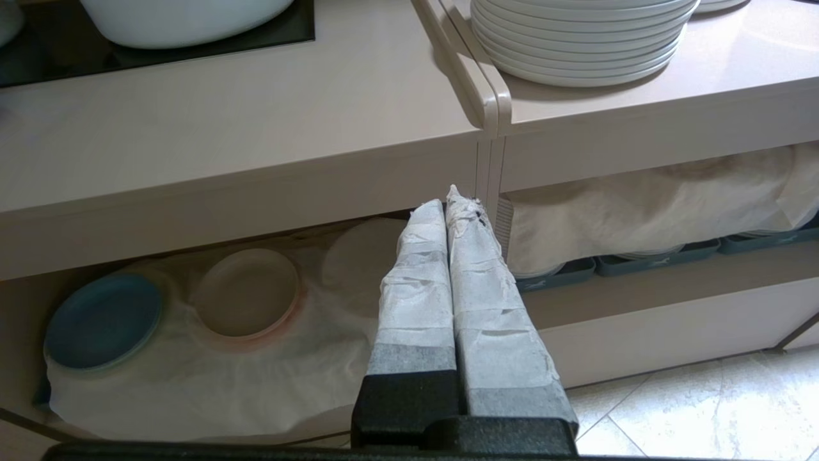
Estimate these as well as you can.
Prompt: 13 cm wide hole, the beige-pink plate at [246, 291] pass or not
Response: no

Prompt: how far away is the beige-pink plate at [246, 291] from the blue plate at [102, 321]
Report lengths in cm.
Response: 27.5

